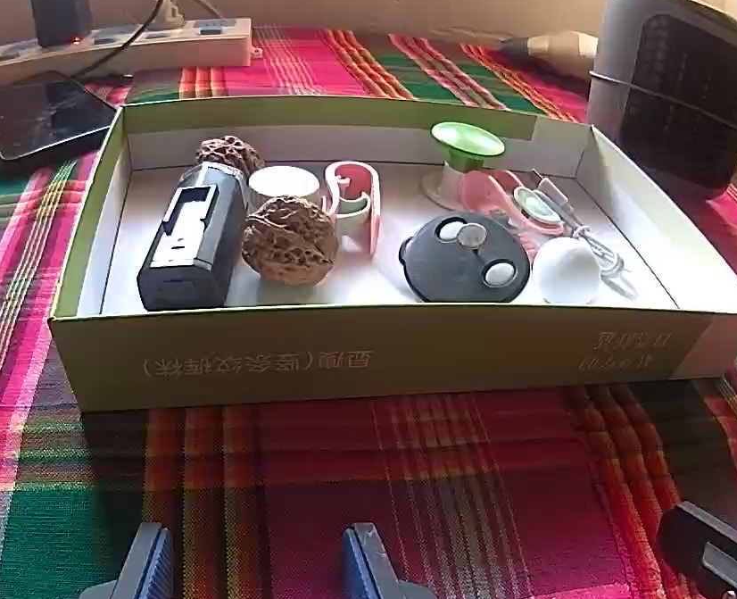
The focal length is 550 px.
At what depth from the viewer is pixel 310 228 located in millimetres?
175

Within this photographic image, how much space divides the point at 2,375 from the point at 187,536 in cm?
8.3

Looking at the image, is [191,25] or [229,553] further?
[191,25]

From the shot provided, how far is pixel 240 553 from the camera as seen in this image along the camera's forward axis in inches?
4.54

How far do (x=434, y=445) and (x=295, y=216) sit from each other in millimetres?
82

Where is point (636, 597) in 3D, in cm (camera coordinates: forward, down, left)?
(12.1, 7.4, -7.7)

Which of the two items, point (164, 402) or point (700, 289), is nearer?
point (164, 402)

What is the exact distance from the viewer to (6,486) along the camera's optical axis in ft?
0.377

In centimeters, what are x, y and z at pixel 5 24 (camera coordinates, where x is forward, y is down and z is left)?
(43.2, -31.1, 34.8)

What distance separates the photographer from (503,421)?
0.159 metres

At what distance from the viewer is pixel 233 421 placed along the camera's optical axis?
0.467 feet

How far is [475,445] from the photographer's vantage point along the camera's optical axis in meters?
0.150

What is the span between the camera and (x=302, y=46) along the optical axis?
1.479 ft

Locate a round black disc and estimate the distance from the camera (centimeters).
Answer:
(467, 260), 18.6 centimeters

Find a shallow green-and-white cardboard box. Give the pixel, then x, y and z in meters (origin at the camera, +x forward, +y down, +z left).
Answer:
[391,349], at (0.143, 0.013, -0.006)

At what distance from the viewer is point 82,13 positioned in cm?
36.4

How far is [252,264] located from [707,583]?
16.5 cm

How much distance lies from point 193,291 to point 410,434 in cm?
7.8

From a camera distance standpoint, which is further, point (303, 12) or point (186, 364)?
point (303, 12)
